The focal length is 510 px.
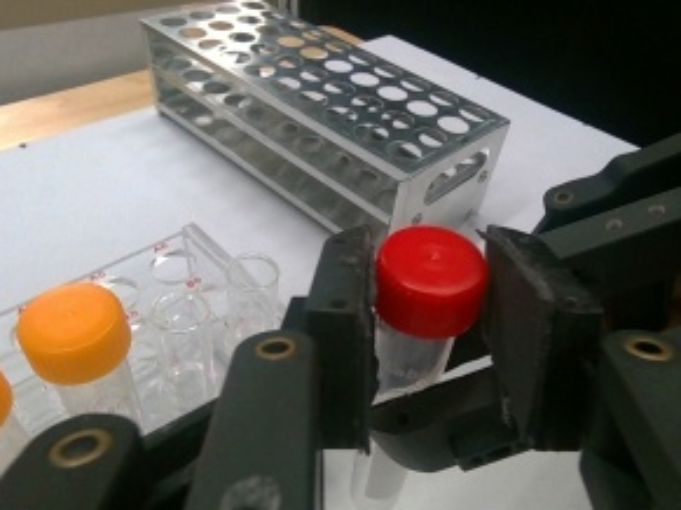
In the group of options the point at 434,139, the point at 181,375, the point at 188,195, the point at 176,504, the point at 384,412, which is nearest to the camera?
the point at 176,504

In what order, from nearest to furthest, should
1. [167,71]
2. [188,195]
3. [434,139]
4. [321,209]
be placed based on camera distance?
[434,139] < [321,209] < [188,195] < [167,71]

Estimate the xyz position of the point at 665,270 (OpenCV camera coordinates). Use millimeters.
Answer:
(77, 4, 115)

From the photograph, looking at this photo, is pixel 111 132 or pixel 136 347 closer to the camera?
pixel 136 347

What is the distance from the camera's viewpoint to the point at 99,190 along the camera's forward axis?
1.108 ft

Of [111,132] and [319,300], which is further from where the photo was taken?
[111,132]

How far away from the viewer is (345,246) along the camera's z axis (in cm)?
9.9

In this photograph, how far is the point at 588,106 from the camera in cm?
99.0

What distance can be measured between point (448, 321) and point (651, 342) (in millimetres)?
37

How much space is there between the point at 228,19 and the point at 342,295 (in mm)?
353

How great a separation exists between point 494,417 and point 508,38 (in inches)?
44.62

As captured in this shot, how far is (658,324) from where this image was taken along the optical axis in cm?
12.5

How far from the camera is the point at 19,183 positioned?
33.6 cm

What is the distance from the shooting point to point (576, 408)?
75 millimetres

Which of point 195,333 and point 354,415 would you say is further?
point 195,333

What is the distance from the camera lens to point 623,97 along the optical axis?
3.046ft

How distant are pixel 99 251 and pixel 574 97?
989 millimetres

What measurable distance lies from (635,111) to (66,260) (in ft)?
3.234

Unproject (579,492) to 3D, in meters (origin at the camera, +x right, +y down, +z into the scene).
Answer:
(0.104, 0.103, 0.211)

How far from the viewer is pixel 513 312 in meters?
0.085

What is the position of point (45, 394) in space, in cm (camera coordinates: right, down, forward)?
(-8.8, 4.2, 15.8)

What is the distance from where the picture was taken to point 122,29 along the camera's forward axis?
2.270 meters

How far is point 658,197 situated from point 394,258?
0.066 metres
